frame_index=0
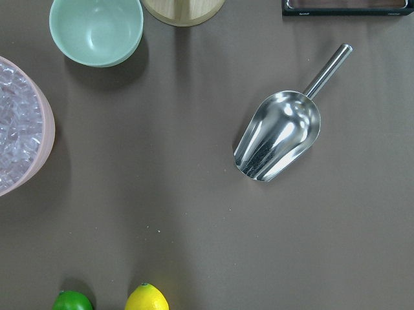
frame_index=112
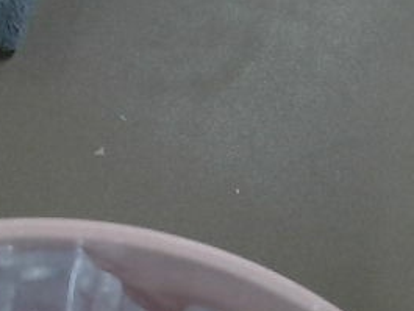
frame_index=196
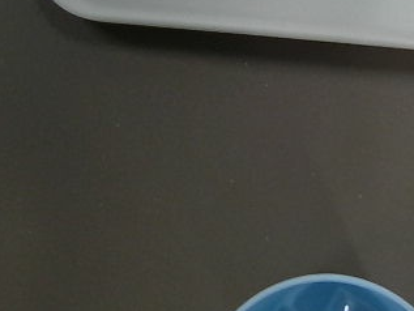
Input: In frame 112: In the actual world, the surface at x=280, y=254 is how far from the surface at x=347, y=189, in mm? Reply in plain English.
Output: The Euclidean distance from the surface at x=280, y=254 to the surface at x=347, y=189 measures 32 mm.
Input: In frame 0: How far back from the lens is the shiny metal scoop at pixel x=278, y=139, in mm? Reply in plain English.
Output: The distance between the camera and the shiny metal scoop at pixel x=278, y=139 comes out to 457 mm.
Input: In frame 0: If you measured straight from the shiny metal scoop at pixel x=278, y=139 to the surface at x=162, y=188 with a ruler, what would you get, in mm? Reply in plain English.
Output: A straight line from the shiny metal scoop at pixel x=278, y=139 to the surface at x=162, y=188 would be 197 mm long.
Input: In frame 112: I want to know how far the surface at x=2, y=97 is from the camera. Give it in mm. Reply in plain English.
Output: The surface at x=2, y=97 appears at a camera distance of 224 mm.
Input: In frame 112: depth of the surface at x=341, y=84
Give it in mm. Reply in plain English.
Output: The surface at x=341, y=84 sits 257 mm from the camera.
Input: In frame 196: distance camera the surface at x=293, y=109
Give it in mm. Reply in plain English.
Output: In camera coordinates, the surface at x=293, y=109 has a depth of 266 mm.
